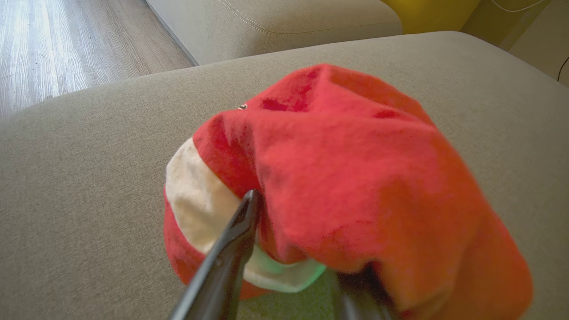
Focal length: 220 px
Operator: Distance, the seat near (x=88, y=178) to the surface at (x=450, y=18) in centimeters?
Robot: 93.0 cm.
Operator: Between the surface at (x=522, y=98) and the surface at (x=102, y=293), what's the distance in centimeters?
Robot: 58.5 cm.
Operator: The surface at (x=450, y=18) or the seat near (x=88, y=178): which one is nearer the camera?
Robot: The seat near (x=88, y=178).
Operator: How far into the scene is the surface at (x=522, y=98), counting from the camera in centimeters?
Robot: 35.1 cm.
Operator: whats closer to the camera the surface at (x=102, y=293) or the surface at (x=48, y=163)
Robot: The surface at (x=102, y=293).
Operator: distance camera the surface at (x=68, y=239)
I need it in centimeters.
Robot: 14.3 cm.
Operator: Please tell me the depth of the surface at (x=102, y=141) as seen from the camera. I need it in centimeters.
Robot: 19.4 cm.
